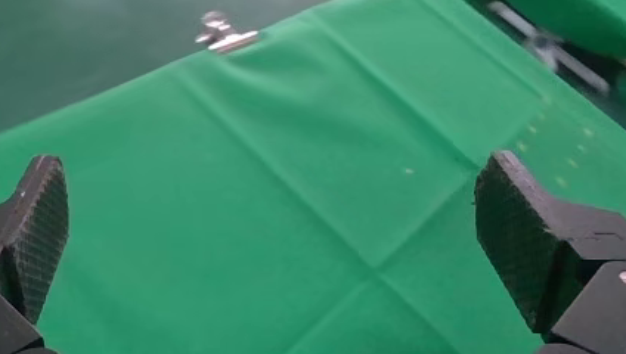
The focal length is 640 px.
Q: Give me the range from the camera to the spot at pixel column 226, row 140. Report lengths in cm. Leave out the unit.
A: 68.2
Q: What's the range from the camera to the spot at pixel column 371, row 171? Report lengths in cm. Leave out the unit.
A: 77.2
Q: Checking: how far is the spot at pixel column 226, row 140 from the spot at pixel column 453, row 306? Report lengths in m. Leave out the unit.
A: 0.299
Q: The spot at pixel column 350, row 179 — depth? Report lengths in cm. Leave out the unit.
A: 74.6
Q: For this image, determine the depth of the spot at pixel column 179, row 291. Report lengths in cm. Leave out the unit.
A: 56.2
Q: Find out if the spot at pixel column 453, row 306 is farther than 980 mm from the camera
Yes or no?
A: no
